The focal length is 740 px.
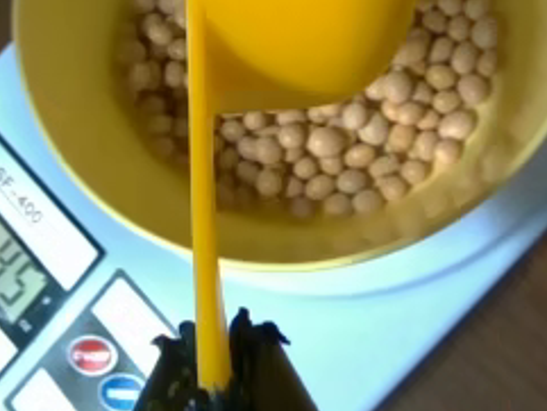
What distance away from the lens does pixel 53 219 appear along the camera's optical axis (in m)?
0.21

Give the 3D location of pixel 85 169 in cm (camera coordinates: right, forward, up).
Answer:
(-4.0, 15.1, 0.8)

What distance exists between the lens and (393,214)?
0.16m

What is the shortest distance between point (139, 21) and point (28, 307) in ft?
0.30

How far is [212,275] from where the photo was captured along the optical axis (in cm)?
8.3

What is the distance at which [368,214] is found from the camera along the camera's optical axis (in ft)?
0.56

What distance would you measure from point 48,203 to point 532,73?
5.37 inches

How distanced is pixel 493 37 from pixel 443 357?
89 mm

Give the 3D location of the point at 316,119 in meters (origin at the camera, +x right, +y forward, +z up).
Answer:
(0.010, 0.177, 0.021)

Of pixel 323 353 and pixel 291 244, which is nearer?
pixel 291 244

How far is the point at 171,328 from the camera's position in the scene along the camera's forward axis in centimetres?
20.4

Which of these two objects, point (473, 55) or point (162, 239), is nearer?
point (162, 239)

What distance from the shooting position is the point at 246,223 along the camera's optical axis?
6.81 inches

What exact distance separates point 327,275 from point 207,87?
0.10 m

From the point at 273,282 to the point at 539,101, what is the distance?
0.267 ft

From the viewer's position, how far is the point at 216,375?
0.08 metres

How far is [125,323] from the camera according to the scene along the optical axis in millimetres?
207

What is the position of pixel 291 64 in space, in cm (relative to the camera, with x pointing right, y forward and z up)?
(0.2, 9.9, 1.9)

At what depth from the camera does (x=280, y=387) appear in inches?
3.04

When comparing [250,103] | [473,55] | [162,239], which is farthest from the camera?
[473,55]

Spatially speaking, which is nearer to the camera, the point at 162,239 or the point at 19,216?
the point at 162,239

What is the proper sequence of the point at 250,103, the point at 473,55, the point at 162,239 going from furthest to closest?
the point at 473,55, the point at 162,239, the point at 250,103
